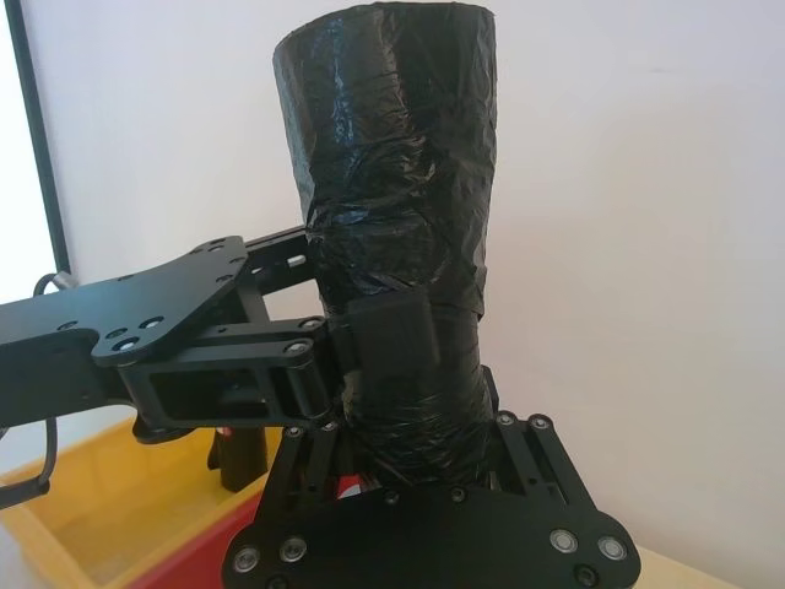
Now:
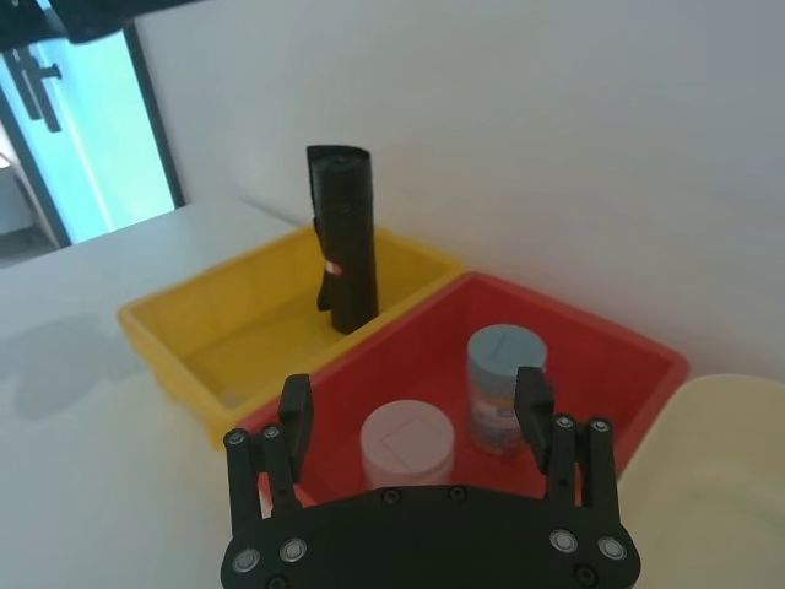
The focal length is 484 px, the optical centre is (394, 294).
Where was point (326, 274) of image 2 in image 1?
[217, 434]
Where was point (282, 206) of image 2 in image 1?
hidden
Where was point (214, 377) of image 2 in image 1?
[90, 548]
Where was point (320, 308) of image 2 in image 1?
[210, 467]
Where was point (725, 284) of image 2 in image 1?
hidden
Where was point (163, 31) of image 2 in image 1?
[84, 198]
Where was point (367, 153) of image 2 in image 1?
hidden
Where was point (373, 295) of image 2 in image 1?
[263, 452]
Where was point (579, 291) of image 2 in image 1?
hidden
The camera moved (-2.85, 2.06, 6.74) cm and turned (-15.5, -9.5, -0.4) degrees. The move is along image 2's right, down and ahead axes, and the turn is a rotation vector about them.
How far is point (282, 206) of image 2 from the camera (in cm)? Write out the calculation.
Same point in image 1: hidden, so can't triangulate
Depth by eye ≈ 66.7 cm
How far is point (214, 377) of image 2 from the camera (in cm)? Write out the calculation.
Same point in image 1: (90, 548)
Lens distortion: small
Corrected for the turn = (90, 548) rotated by (15.5, 9.5, 0.4) degrees = (212, 384)
Disparity in y = 384 - 377 = 7 px, too small to triangulate
Depth by eye ≈ 41.0 cm
